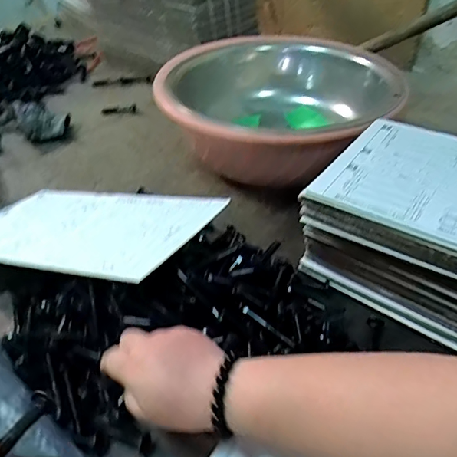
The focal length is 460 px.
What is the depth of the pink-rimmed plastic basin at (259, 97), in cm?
71.1
